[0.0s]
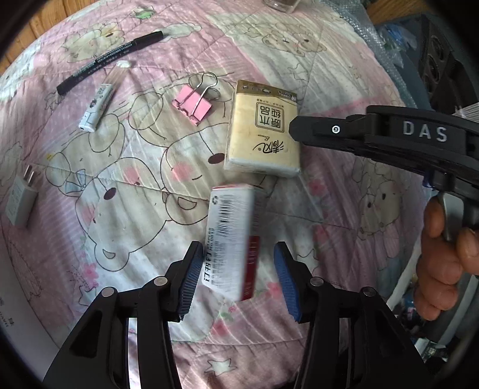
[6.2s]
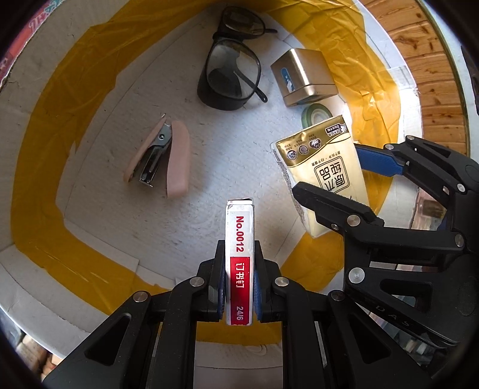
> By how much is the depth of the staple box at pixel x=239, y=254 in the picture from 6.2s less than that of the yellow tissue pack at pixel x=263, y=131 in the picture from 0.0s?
1.4 inches
